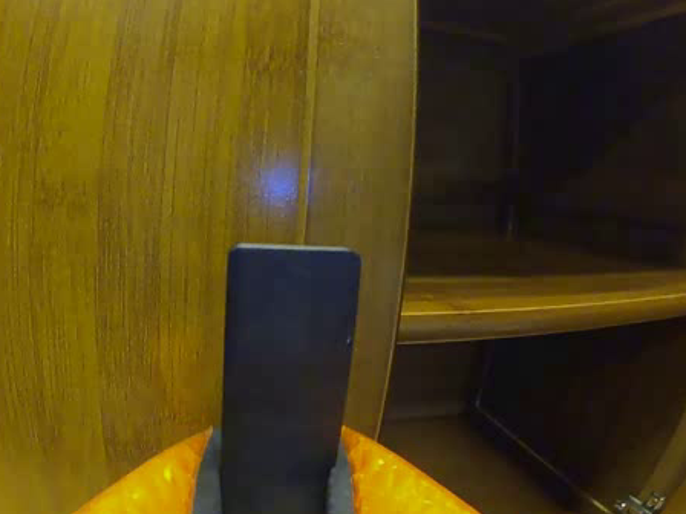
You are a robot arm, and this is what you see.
- From the camera's point of view, which is nearer: the spot at pixel (480, 499) or the spot at pixel (189, 110)? Use a full sentence.
- The nearer to the camera, of the spot at pixel (480, 499) and the spot at pixel (189, 110), is the spot at pixel (189, 110).
- Tell me the distance from the camera to the spot at pixel (325, 299). Answer in a sentence.
- The distance from the camera to the spot at pixel (325, 299) comes out to 11.5 cm.
- Let me know the depth of the spot at pixel (210, 201). Use a full sentence.
- The spot at pixel (210, 201) has a depth from the camera of 14.1 cm.
